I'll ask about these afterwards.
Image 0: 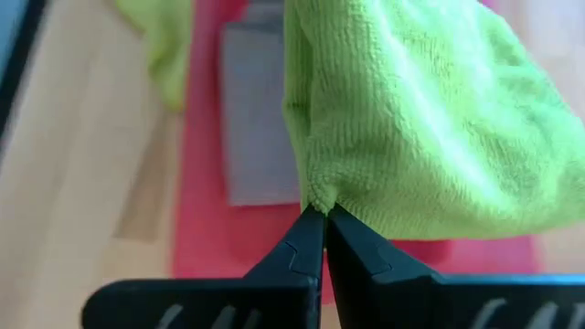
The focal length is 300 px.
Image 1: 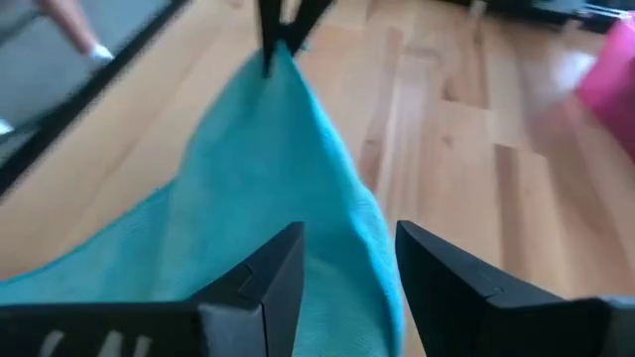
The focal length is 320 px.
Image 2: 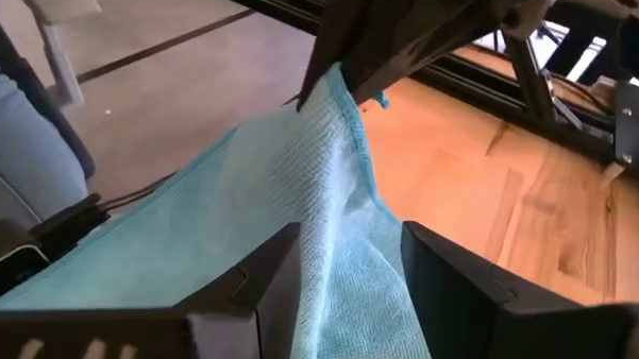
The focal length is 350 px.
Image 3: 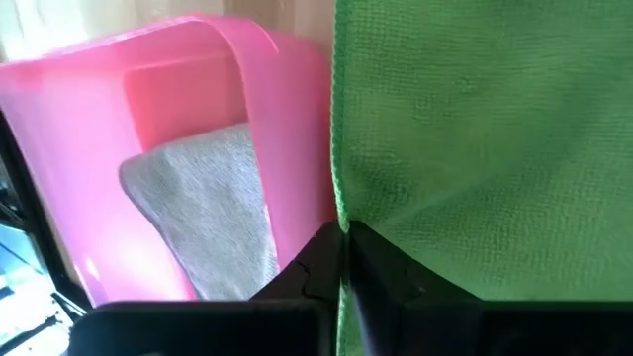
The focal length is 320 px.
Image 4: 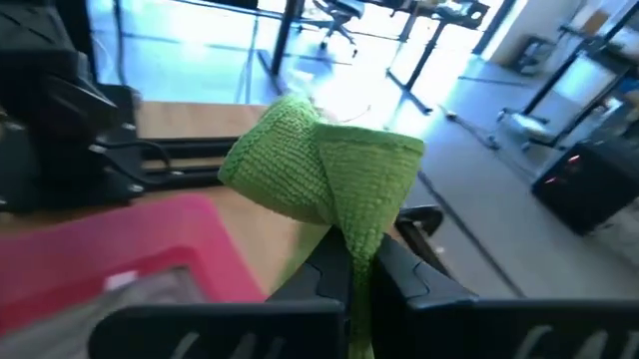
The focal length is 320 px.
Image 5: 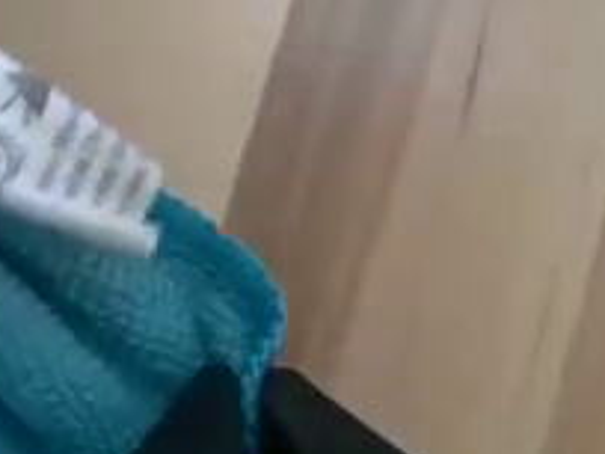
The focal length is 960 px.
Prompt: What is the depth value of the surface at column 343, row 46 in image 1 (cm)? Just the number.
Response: 32.2

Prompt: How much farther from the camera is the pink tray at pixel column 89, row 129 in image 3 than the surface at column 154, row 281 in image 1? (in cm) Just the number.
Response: 4.1

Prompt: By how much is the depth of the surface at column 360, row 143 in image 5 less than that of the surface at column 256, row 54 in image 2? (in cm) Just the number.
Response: 190.5

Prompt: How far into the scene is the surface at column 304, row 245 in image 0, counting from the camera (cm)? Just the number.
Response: 7.1

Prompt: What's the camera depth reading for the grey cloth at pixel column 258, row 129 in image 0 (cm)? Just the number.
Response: 23.1

